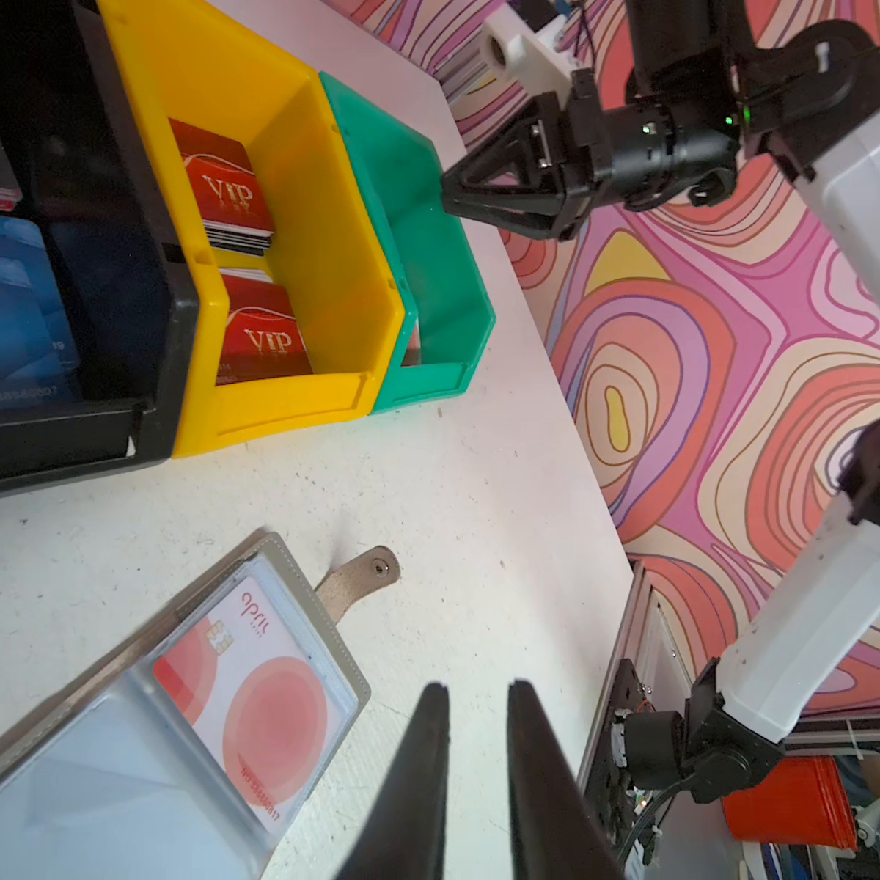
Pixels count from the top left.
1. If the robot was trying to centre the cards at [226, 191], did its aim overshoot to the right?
Yes.
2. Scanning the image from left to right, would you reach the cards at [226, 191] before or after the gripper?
Before.
